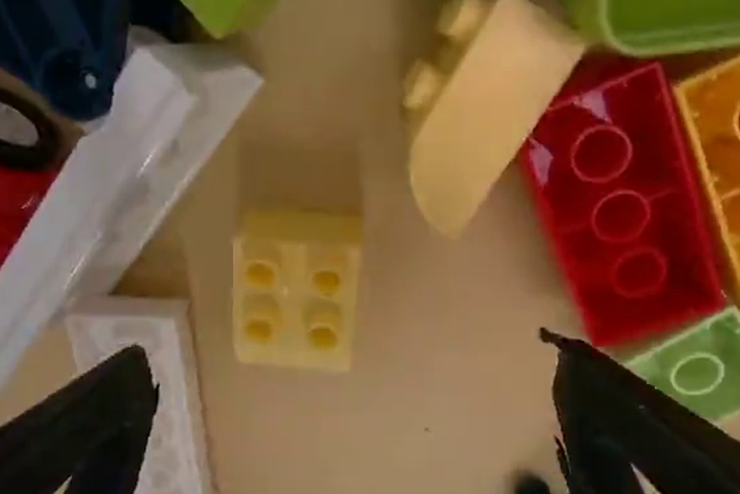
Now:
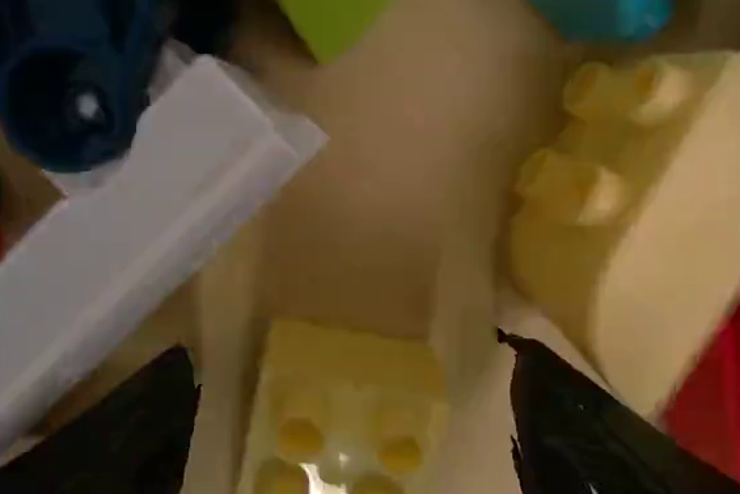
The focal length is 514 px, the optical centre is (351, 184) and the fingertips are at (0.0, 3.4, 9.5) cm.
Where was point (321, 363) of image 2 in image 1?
[274, 232]
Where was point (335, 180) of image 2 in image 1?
[279, 106]
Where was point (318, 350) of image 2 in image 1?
[274, 224]
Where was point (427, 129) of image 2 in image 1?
[337, 58]
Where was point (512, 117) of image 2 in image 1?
[399, 40]
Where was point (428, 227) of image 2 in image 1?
[351, 129]
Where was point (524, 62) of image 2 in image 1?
out of view
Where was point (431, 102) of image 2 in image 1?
[336, 38]
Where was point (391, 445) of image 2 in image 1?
[321, 278]
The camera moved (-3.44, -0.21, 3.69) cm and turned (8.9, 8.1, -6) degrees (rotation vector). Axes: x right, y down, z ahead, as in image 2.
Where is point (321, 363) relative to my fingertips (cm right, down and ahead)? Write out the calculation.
In image 1: (274, 232)
Lens distortion: small
Corrected for the turn = (274, 232) rotated by (-8.9, -8.1, 6) degrees = (185, 304)
Shift in x = 185 - 321 = -136 px
Pixels from centre = 185 - 351 = -166 px
Depth = (focal length × move right - pixels from centre × move ahead) / shift = (514 × (-3.44) - (-166) × 3.69) / (-136) = (-1768.16 - (-612.54)) / (-136) = -1155.62 / (-136) = 8.5 cm
Right of the camera = (x - centre x) × depth / focal length = (321 - 351) × 8.5 / 514 = -0.5 cm
Down from the camera = (y - centre y) × depth / focal length = (363 - 184) × 8.5 / 514 = 3.0 cm
From the fingertips = (right, down, depth) - fingertips = (-0.5, 3.0, 8.5) - (0.0, 3.4, 9.5) = (-0.5, -0.4, -1.0) cm
Would the fingertips close on that exact spot? yes
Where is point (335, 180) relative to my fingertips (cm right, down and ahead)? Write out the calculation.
In image 1: (279, 106)
Lens distortion: small
Corrected for the turn = (279, 106) rotated by (-8.9, -8.1, 6) degrees = (209, 174)
Shift in x = 209 - 335 = -126 px
Pixels from centre = 209 - 351 = -142 px
Depth = (focal length × move right - pixels from centre × move ahead) / shift = (514 × (-3.44) - (-142) × 3.69) / (-126) = (-1768.16 - (-523.98)) / (-126) = -1244.18 / (-126) = 9.9 cm
Right of the camera = (x - centre x) × depth / focal length = (335 - 351) × 9.9 / 514 = -0.3 cm
Down from the camera = (y - centre y) × depth / focal length = (180 - 184) × 9.9 / 514 = -0.1 cm
From the fingertips = (right, down, depth) - fingertips = (-0.3, -0.1, 9.9) - (0.0, 3.4, 9.5) = (-0.3, -3.5, 0.4) cm
Would the fingertips close on that exact spot? no
